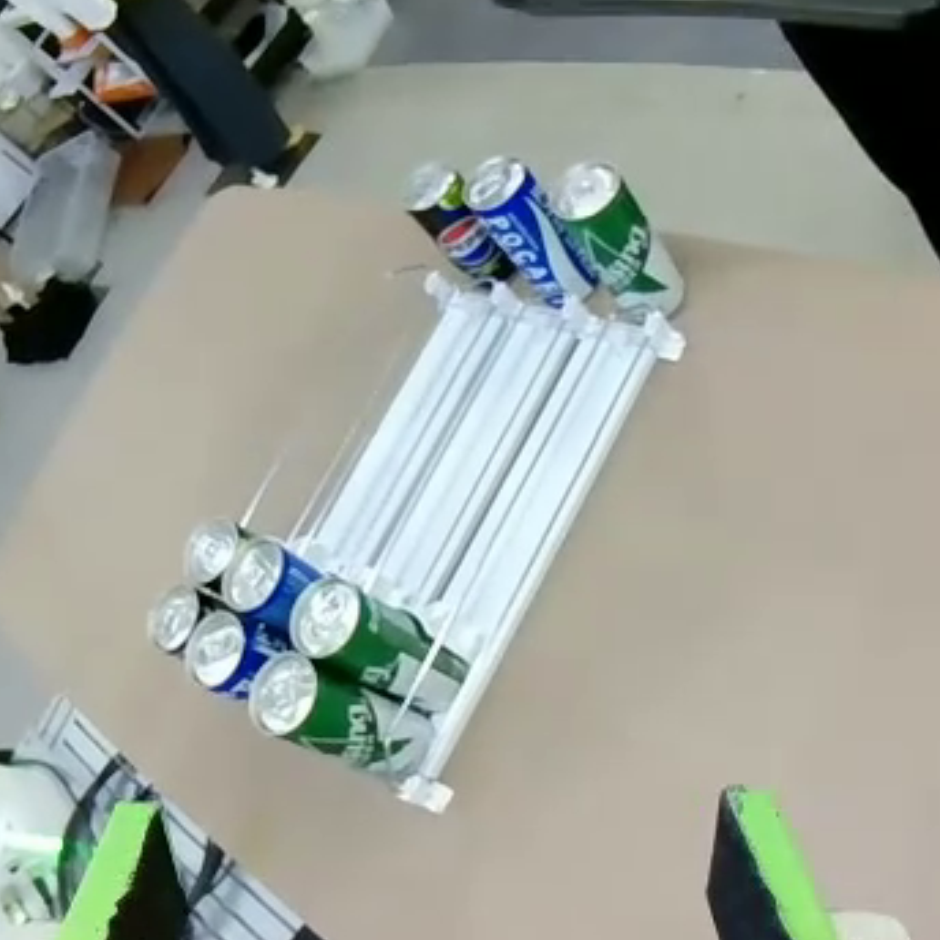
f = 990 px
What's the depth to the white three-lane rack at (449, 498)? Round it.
Depth: 76cm.
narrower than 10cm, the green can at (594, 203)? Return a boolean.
True
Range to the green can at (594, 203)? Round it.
Close to 64cm.
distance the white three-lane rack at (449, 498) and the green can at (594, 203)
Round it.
I get 25cm.
